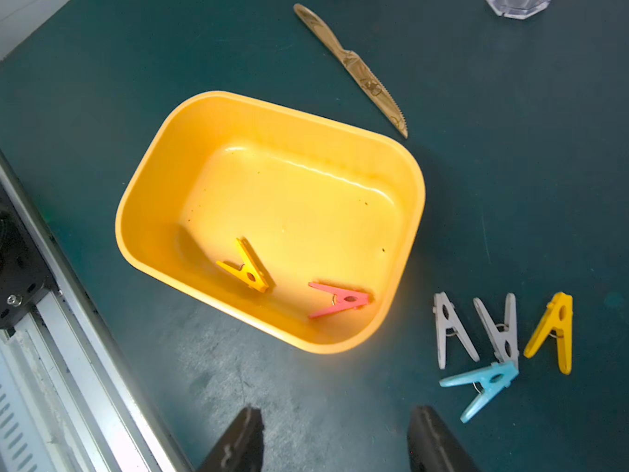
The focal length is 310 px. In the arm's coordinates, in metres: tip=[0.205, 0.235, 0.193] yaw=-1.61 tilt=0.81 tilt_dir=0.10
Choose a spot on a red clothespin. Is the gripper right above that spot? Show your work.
Red clothespin: pixel (339, 299)
Going straight down, the gripper lands at: (361, 392)
Gap right in the picture ≈ -0.017 m
Gap up in the picture ≈ 0.072 m
Picture right, in the arm's axes = (cos(yaw), sin(yaw)) = (cos(-1.61), sin(-1.61)) = (-0.039, -0.999)
Picture up, in the arm's axes = (-sin(yaw), cos(yaw)) = (0.999, -0.039)
Move = gap right × picture right + gap up × picture up = -0.017 × (-0.039, -0.999) + 0.072 × (0.999, -0.039) = (0.073, 0.014) m
Goal = tip + move = (0.205, 0.235) + (0.073, 0.014) = (0.278, 0.249) m
Length of the move = √(0.073² + 0.014²) = 0.074 m
Lined up (within 0.02 m)? 0.074 ≥ 0.02, so no
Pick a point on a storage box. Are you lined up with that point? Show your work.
Storage box: pixel (153, 205)
Going straight down, the gripper lands at: (361, 392)
Gap right in the picture ≈ -0.192 m
Gap up in the picture ≈ 0.156 m
Picture right, in the arm's axes = (cos(yaw), sin(yaw)) = (cos(-1.61), sin(-1.61)) = (-0.039, -0.999)
Picture up, in the arm's axes = (-sin(yaw), cos(yaw)) = (0.999, -0.039)
Move = gap right × picture right + gap up × picture up = -0.192 × (-0.039, -0.999) + 0.156 × (0.999, -0.039) = (0.163, 0.186) m
Goal = tip + move = (0.205, 0.235) + (0.163, 0.186) = (0.368, 0.421) m
Length of the move = √(0.163² + 0.186²) = 0.247 m
Lined up (within 0.02 m)? 0.247 ≥ 0.02, so no
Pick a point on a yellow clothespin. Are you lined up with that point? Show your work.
Yellow clothespin: pixel (250, 270)
Going straight down, the gripper lands at: (361, 392)
Gap right in the picture ≈ -0.101 m
Gap up in the picture ≈ 0.099 m
Picture right, in the arm's axes = (cos(yaw), sin(yaw)) = (cos(-1.61), sin(-1.61)) = (-0.039, -0.999)
Picture up, in the arm's axes = (-sin(yaw), cos(yaw)) = (0.999, -0.039)
Move = gap right × picture right + gap up × picture up = -0.101 × (-0.039, -0.999) + 0.099 × (0.999, -0.039) = (0.103, 0.097) m
Goal = tip + move = (0.205, 0.235) + (0.103, 0.097) = (0.308, 0.332) m
Length of the move = √(0.103² + 0.097²) = 0.141 m
Lined up (within 0.02 m)? 0.141 ≥ 0.02, so no
